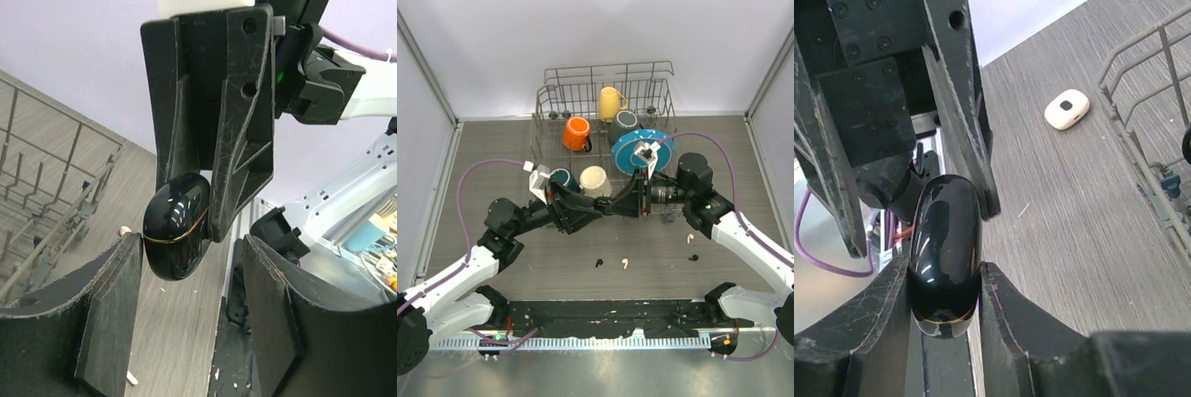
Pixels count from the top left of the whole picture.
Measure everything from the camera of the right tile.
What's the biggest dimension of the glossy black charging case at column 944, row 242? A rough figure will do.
About 5 cm.

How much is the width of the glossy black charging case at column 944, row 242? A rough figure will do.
About 2 cm.

